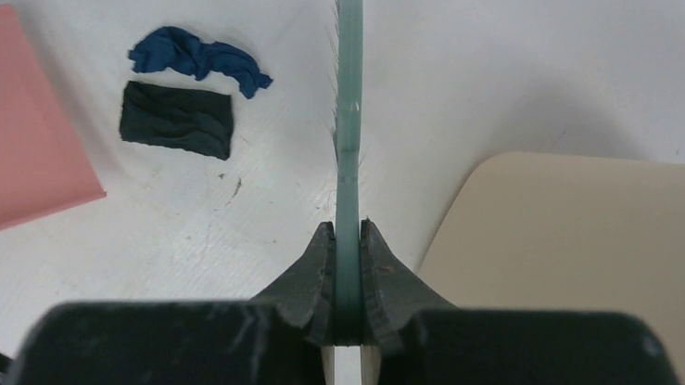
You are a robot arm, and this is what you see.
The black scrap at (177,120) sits 8.9 inches from the gripper's fingertips.
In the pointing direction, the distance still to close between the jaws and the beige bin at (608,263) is 0.7 inches.
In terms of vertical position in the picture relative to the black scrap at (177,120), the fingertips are further down.
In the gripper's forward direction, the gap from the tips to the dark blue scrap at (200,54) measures 7.5 inches.
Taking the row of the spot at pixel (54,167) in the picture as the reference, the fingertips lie below it.
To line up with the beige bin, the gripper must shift right.
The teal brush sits 2.0 inches from the gripper's fingertips.
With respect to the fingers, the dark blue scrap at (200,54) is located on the left.
